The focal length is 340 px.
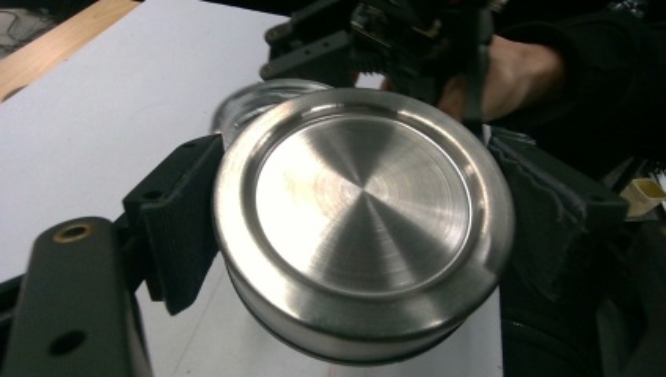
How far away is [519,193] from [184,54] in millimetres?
456

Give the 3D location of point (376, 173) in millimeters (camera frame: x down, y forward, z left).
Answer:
(-4, 86, -11)

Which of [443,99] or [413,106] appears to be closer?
[413,106]

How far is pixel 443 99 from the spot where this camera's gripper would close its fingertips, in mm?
72

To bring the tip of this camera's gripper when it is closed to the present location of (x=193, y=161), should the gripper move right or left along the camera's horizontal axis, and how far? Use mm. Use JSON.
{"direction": "left", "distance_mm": 40}

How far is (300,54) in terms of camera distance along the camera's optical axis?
6.40 inches

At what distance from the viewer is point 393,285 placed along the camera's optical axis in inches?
2.80

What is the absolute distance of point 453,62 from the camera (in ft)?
0.476

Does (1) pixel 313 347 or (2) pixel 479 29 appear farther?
(2) pixel 479 29

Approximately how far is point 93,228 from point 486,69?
14.0cm

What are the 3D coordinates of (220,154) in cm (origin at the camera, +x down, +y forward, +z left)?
(-1.0, 9.5, 3.1)

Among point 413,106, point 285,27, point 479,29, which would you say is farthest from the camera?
point 285,27

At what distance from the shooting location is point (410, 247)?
0.250ft

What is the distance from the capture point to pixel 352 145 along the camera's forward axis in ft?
0.295

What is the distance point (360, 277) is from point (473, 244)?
2.7cm

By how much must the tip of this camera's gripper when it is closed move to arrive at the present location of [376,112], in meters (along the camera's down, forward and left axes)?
(-0.017, -0.012, -0.007)

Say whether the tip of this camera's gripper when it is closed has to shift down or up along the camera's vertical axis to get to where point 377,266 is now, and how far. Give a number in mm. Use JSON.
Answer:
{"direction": "down", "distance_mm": 21}

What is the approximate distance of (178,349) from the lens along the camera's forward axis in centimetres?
21.9

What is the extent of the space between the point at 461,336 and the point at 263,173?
0.212 meters

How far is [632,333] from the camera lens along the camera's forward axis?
63 mm

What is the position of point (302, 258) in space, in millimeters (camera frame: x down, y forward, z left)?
(15, 73, 7)

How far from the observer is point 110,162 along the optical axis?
0.315m

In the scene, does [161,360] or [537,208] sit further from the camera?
[161,360]

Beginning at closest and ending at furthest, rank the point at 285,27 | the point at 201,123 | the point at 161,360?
the point at 285,27 → the point at 161,360 → the point at 201,123

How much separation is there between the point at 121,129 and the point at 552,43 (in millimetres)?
378

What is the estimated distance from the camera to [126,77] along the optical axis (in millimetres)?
396

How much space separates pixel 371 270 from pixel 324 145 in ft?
0.116
